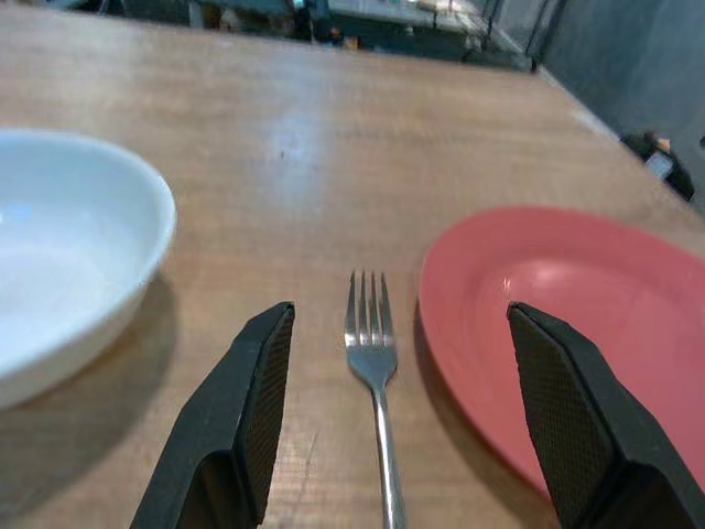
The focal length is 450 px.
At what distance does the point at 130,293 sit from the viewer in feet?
0.480

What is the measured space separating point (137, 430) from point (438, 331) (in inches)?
4.70

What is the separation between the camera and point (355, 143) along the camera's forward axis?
13.72 inches

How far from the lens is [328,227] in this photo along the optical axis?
0.257 m

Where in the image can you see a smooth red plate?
[573,320]

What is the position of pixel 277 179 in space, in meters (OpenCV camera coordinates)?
(-0.049, -0.051, 0.292)

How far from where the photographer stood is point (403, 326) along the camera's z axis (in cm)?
20.3

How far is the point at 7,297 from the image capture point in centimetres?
18.2

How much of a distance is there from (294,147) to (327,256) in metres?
0.126

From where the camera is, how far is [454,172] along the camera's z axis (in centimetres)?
33.4

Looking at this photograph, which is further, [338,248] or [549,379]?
[338,248]

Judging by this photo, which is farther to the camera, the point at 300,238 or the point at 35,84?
the point at 35,84

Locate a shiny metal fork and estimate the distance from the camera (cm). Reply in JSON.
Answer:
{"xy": [373, 365], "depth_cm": 18.3}

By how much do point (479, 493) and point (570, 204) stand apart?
0.781 ft

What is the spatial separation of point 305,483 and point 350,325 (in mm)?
72

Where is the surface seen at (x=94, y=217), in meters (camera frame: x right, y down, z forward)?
(-0.123, -0.018, 0.211)

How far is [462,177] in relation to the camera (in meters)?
0.329

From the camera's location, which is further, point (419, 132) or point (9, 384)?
point (419, 132)

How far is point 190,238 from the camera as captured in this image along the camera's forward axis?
0.231 metres
